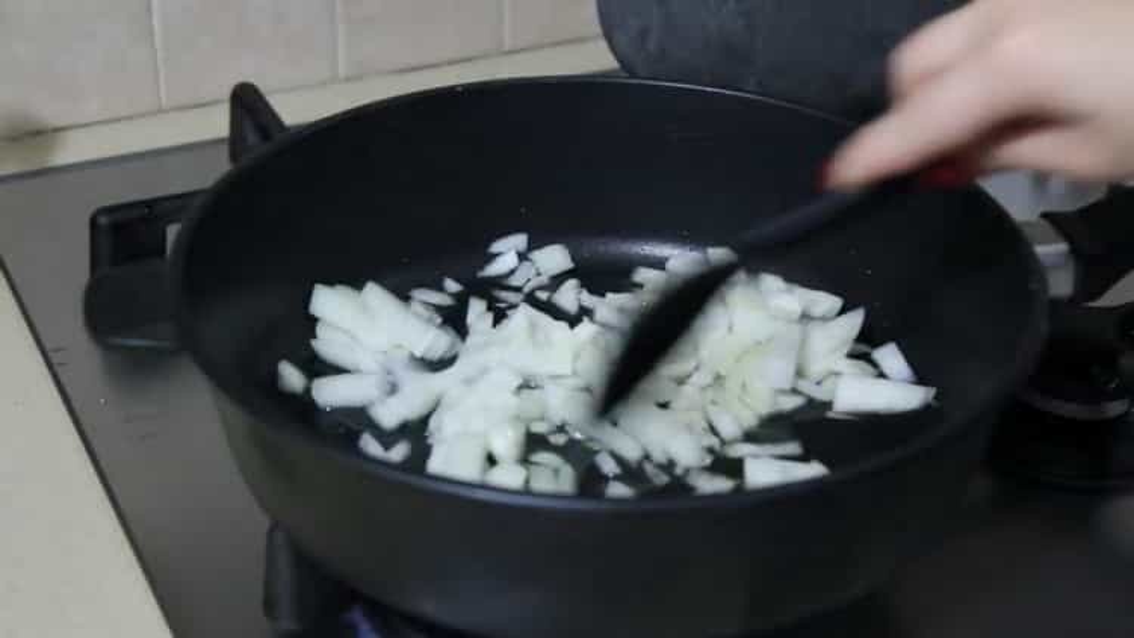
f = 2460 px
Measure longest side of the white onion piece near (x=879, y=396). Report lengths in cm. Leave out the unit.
3.3

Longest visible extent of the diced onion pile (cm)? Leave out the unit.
22.5

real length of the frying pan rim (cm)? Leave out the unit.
24.0

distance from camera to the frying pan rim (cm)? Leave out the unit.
67.1

